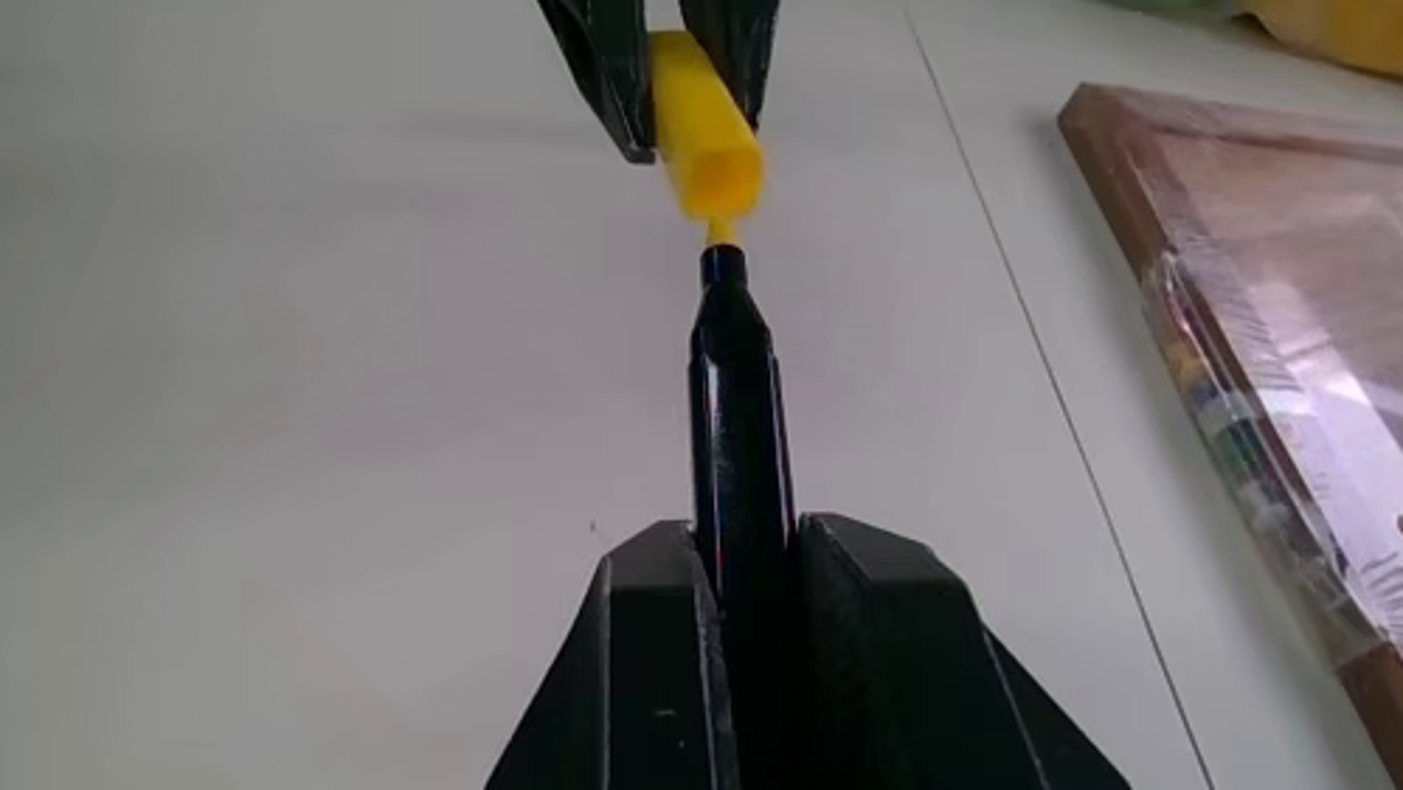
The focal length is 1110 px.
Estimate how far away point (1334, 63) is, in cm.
47.9
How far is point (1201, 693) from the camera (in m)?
0.28
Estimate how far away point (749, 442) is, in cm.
9.9
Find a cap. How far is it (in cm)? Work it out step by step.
Pixel: (707, 130)
Edge pixels: (659, 149), (743, 116)
Size in pixels = √((743 − 659)² + (149 − 116)²) = 90 px
Actual size ≈ 1.1 cm
Depth = focal length × actual size / size in pixels = 1110 × 1.1 / 90 = 13.6 cm
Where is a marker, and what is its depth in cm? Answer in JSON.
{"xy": [735, 409], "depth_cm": 10.1}
